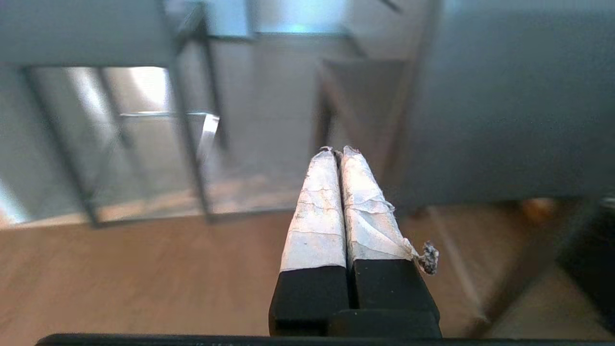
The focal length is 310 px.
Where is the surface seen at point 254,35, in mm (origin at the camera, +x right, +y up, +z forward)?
(-409, 1063, 2335)

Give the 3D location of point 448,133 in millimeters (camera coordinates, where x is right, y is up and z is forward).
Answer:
(141, 44, 315)

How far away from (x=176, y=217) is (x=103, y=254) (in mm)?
231

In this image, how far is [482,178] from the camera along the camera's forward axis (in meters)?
0.37

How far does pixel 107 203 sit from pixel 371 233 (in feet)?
3.96

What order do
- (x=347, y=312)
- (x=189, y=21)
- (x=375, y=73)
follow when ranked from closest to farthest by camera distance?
(x=347, y=312) < (x=375, y=73) < (x=189, y=21)

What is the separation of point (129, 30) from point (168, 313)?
68.1 cm

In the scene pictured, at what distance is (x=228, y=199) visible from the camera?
3.682ft

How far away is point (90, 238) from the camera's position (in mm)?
954

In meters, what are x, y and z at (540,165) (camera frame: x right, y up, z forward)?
(0.279, 0.014, 0.370)

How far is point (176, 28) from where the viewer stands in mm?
651

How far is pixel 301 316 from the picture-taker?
0.220 ft

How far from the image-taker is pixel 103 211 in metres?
1.03

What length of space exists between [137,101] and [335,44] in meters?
1.44

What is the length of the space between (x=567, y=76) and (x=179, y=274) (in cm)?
93.9

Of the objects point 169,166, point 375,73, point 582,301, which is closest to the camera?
point 375,73

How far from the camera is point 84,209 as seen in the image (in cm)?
91.4

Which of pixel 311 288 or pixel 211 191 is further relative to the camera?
pixel 211 191

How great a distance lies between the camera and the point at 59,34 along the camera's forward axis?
0.60 m

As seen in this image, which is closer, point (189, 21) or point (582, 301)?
point (189, 21)

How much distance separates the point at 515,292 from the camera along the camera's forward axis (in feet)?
2.10

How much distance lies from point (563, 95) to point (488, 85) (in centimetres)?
8.9

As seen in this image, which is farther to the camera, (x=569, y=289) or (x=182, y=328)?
(x=569, y=289)
